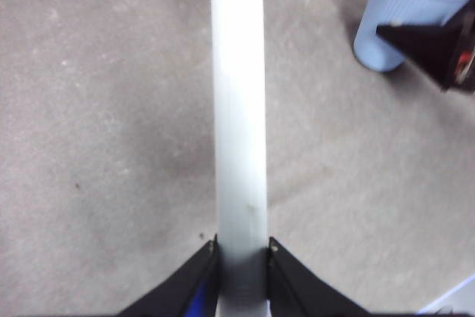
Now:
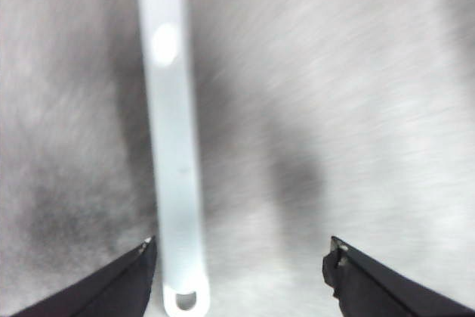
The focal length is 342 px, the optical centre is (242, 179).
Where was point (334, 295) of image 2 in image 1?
on the gripper
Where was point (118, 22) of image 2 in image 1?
[195, 101]
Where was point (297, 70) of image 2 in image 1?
[287, 92]
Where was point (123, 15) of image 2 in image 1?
[197, 97]
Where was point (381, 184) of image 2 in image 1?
[354, 133]
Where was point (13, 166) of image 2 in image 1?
[173, 178]
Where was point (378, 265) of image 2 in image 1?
on the gripper
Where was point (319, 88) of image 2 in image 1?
[302, 96]
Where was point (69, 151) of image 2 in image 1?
[194, 164]
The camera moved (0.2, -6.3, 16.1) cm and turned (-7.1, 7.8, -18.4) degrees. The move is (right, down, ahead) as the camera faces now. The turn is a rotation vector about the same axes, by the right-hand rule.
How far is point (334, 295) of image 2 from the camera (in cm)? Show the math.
Same point in image 1: it moves with the camera, so can't triangulate
Depth by eye ≈ 12.7 cm
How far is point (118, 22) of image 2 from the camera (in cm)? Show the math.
Same point in image 1: (195, 101)
Lens distortion: small
With the camera's turn undone = (195, 101) rotated by (7.1, -7.8, 18.4) degrees = (180, 34)
Disparity in x = 180 - 118 = 62 px
Pixels from centre = 180 - 242 = -62 px
Depth = (focal length × move right - pixels from centre × move ahead) / disparity = (342 × 0.2 - (-62) × 16.1) / 62 = (68.4 - (-998.2)) / 62 = 1066.6 / 62 = 17.2 cm
